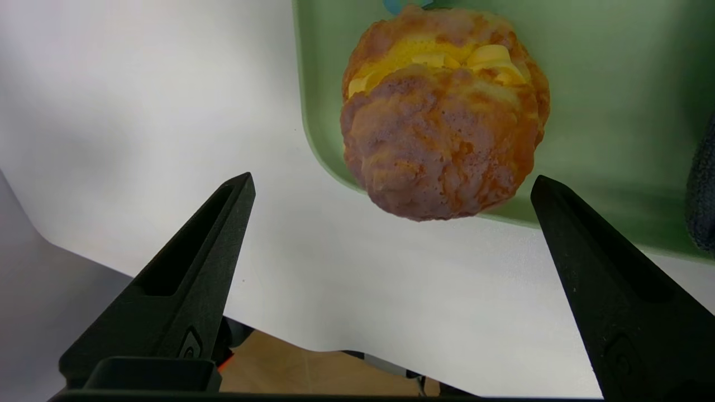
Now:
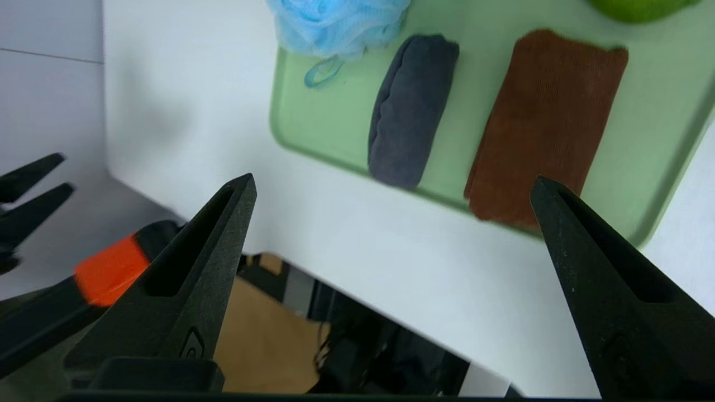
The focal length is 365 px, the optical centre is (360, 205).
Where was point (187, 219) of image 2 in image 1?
hidden
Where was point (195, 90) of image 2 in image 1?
[128, 86]
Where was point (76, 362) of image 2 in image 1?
on the gripper
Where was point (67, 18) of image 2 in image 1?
out of view
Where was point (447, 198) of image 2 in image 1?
out of view
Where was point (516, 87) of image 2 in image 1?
out of view
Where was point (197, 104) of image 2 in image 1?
[142, 113]
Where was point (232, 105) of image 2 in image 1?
[214, 105]
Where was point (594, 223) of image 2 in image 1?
on the gripper
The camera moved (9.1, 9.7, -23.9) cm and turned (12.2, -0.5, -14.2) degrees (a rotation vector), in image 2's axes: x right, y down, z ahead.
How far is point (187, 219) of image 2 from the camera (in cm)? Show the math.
Same point in image 1: hidden, so can't triangulate
Depth by eye ~ 54.8 cm
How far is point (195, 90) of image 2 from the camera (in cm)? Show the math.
Same point in image 1: (128, 86)
Lens distortion: small
Without the rotation = (128, 86) rotated by (-12.2, 0.5, 14.2) degrees = (171, 119)
Disparity in y = 119 - 90 = 29 px
Pixels from centre = 119 - 205 = -86 px
Depth = (focal length * move down - pixels from centre * move ahead) / disparity = (365 * 9.7 - (-86) * (-23.9)) / 29 = (3540.5 - 2055.4) / 29 = 1485.1 / 29 = 51.2 cm
